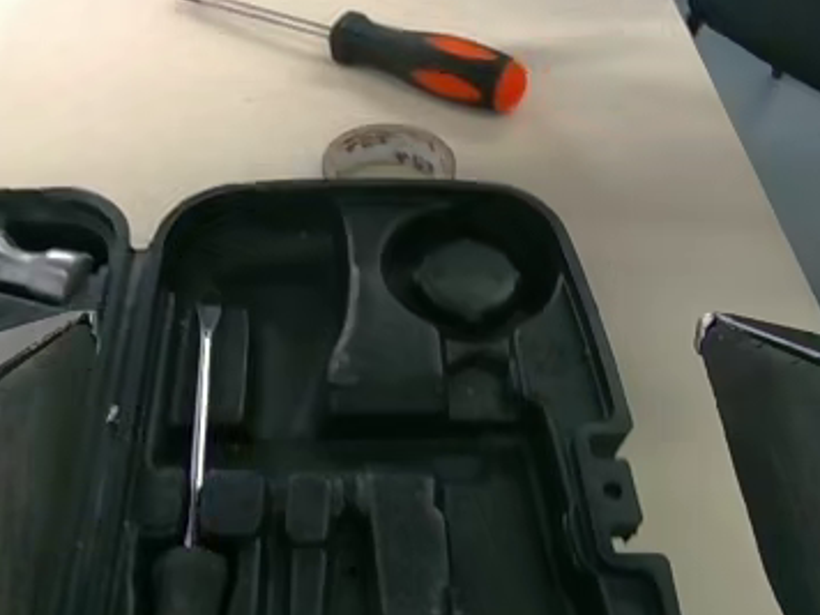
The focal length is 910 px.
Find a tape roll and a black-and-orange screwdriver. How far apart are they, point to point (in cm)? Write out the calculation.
Tape roll: at (367, 150), depth ≈ 36.6 cm
Black-and-orange screwdriver: at (450, 65), depth ≈ 39.1 cm
Offset in the image plane ≈ 5.5 cm
Depth offset = 39.1 - 36.6 = 2.5 cm
Total distance = √(offset in the image plane² + depth offset²) = √(5.5² + 2.5²) = 6.0 cm
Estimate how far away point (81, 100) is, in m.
0.411
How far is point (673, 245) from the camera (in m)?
0.336
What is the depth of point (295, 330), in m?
0.299
